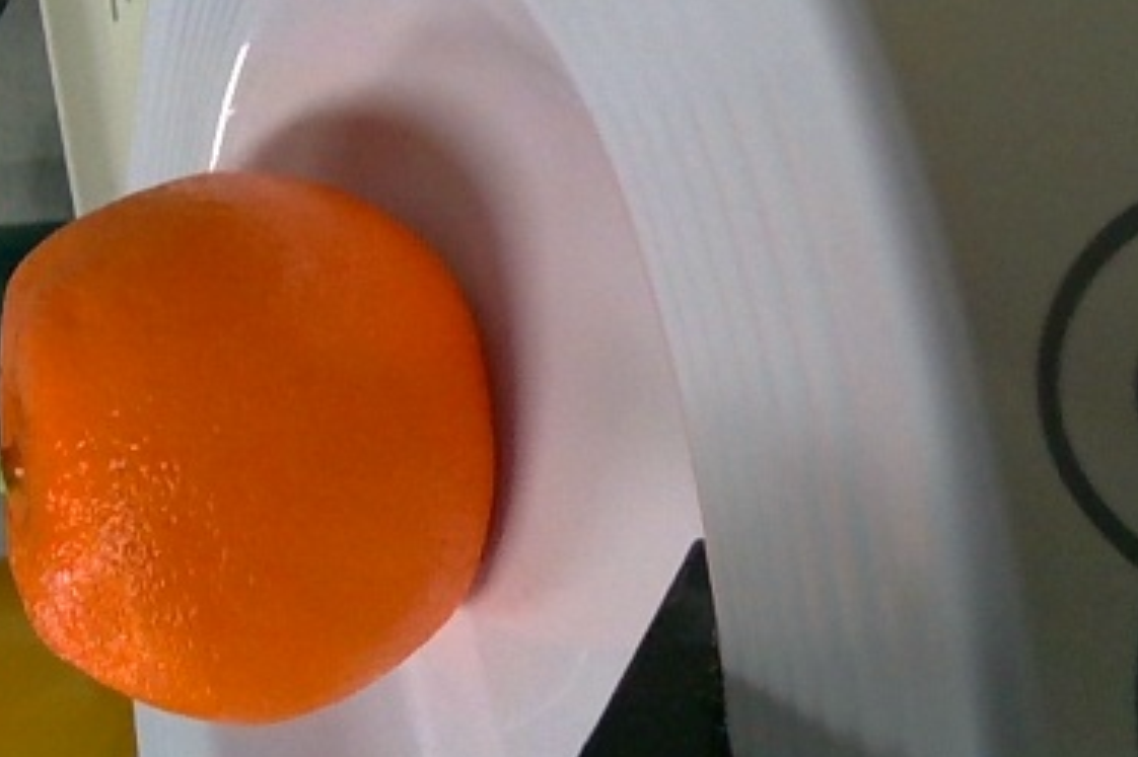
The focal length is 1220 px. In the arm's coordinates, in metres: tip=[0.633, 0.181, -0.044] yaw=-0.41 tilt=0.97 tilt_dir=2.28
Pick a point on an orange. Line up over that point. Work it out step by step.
Orange: pixel (247, 424)
Where the gripper would land: (948, 511)
Error right in the picture ≈ -0.061 m
Error up in the picture ≈ 0.003 m
Picture right, in the arm's axes = (cos(yaw), sin(yaw)) = (cos(-0.41), sin(-0.41)) = (0.917, -0.399)
Picture up, in the arm's axes = (-sin(yaw), cos(yaw)) = (0.399, 0.917)
Move = error right × picture right + error up × picture up = -0.061 × (0.917, -0.399) + 0.003 × (0.399, 0.917) = (-0.055, 0.027) m
Target = tip + move = (0.633, 0.181) + (-0.055, 0.027) = (0.578, 0.208) m
Length of the move = √((-0.055)² + 0.027²) = 0.061 m
Lined up before the move (within 0.02 m)? 0.061 ≥ 0.02, so no
